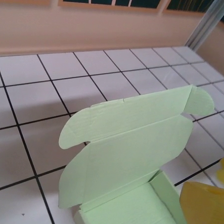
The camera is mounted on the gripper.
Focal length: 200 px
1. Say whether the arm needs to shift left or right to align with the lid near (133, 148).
right
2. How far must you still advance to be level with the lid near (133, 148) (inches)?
5.0
